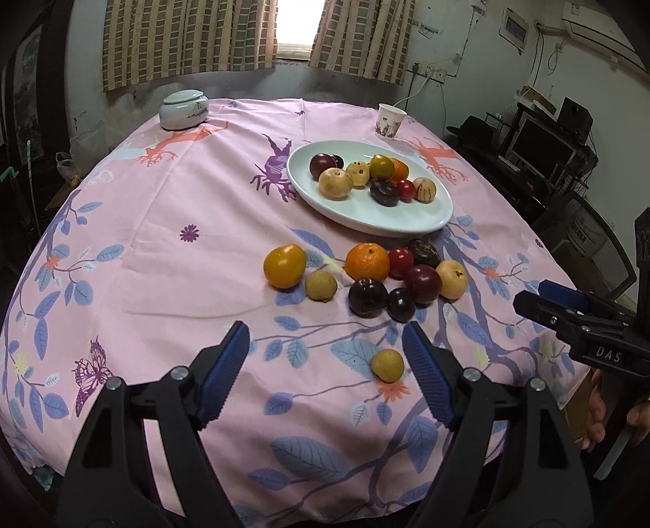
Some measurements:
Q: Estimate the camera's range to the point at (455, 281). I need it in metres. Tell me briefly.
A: Relative to the camera, the point at (455, 281) sits at a depth of 0.238 metres.
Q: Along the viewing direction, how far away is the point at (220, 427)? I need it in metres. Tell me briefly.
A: The camera sees the point at (220, 427) at a depth of 0.130 metres.
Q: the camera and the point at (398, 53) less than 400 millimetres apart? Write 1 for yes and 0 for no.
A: 0
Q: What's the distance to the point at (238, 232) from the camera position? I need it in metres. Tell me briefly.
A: The z-distance from the camera to the point at (238, 232) is 0.274 metres.
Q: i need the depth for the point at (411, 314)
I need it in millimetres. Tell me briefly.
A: The camera sees the point at (411, 314) at a depth of 217 millimetres.
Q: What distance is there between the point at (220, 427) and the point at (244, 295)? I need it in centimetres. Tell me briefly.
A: Measured point to point, the point at (220, 427) and the point at (244, 295) are 12.1 centimetres apart.
